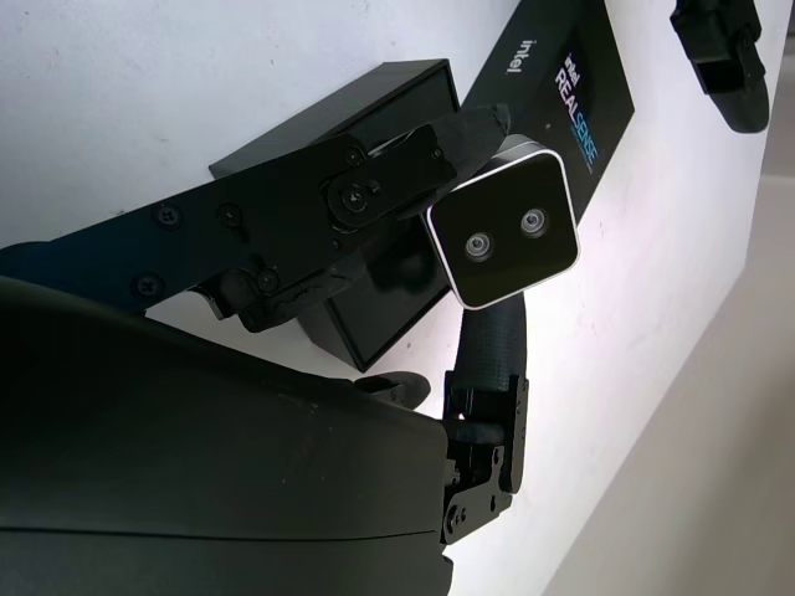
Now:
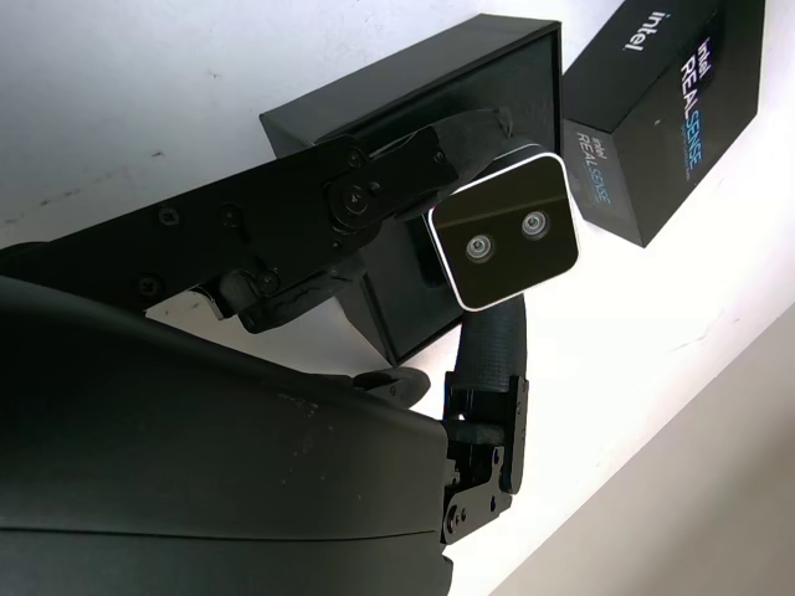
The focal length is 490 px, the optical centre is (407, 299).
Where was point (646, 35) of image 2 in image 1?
[521, 59]
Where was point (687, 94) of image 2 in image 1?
[567, 100]
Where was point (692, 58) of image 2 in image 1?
[562, 71]
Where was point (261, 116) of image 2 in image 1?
[210, 167]
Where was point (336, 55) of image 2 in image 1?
[262, 110]
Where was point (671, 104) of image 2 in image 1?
[556, 110]
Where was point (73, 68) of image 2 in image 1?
[41, 149]
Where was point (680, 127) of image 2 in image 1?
[569, 128]
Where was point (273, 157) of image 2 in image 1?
hidden
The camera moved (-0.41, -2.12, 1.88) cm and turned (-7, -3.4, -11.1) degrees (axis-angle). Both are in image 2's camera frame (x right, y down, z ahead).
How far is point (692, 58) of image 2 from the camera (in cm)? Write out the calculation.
Match in image 1: (562, 71)
Lens distortion: small
Corrected for the turn = (562, 71) rotated by (7, 3.4, 11.1) degrees = (657, 28)
Shift in x = 657 − 692 = -35 px
Pixels from centre = 657 − 407 = 250 px
Depth = (focal length × move right − pixels from centre × move ahead) / shift = (490 × (-0.41) − 250 × 1.88) / (-35) = (-200.9 − 470) / (-35) = -670.9 / (-35) = 19.2 cm
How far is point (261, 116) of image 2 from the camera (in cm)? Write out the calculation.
Match in image 1: (210, 167)
Lens distortion: small
Corrected for the turn = (210, 167) rotated by (7, 3.4, 11.1) degrees = (270, 70)
Shift in y = 70 − 116 = -46 px
Pixels from centre = 70 − 299 = -229 px
Depth = (focal length × move down − pixels from centre × move ahead) / shift = (490 × (-2.12) − (-229) × 1.88) / (-46) = (-1038.8 − (-430.52)) / (-46) = -608.28 / (-46) = 13.2 cm
